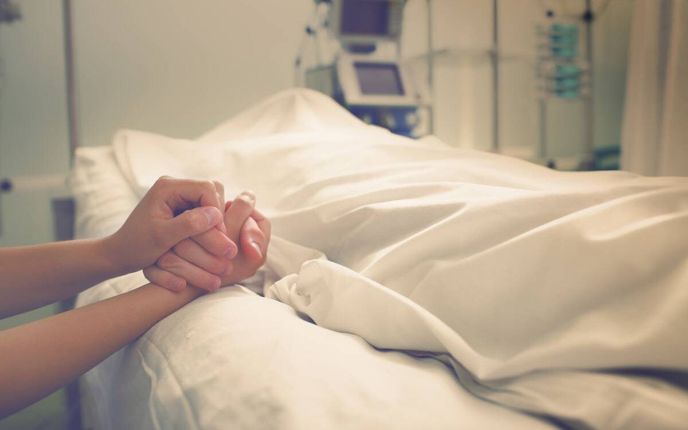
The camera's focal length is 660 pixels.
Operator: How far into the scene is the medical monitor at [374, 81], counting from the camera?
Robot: 240.4 centimetres.
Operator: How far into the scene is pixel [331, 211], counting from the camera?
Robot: 94.4 centimetres.
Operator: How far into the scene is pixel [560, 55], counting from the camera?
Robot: 321.6 centimetres.
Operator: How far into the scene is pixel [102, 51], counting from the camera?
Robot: 264.2 centimetres.
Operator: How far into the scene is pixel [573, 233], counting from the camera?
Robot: 66.6 centimetres.
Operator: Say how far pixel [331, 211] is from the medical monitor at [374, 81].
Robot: 154.4 centimetres.
